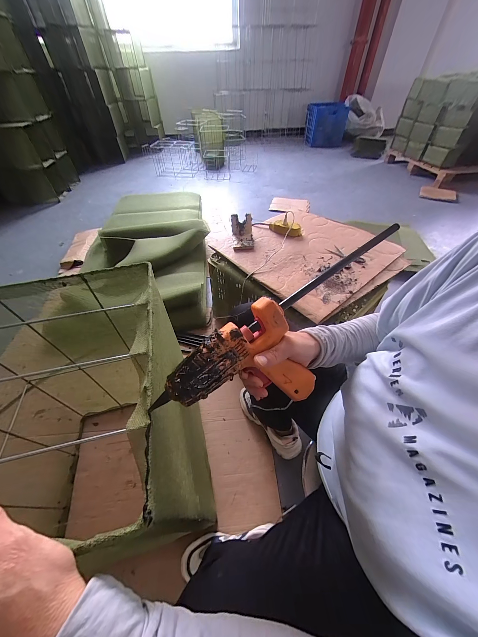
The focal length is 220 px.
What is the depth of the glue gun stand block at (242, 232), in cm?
89.8
